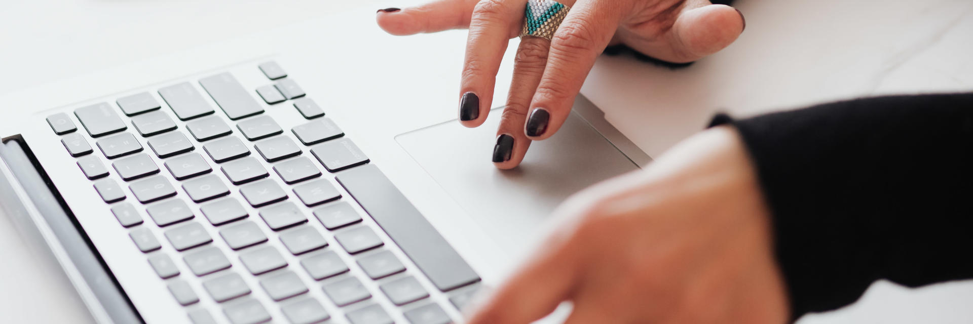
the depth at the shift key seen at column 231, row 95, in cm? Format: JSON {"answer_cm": 48.4}
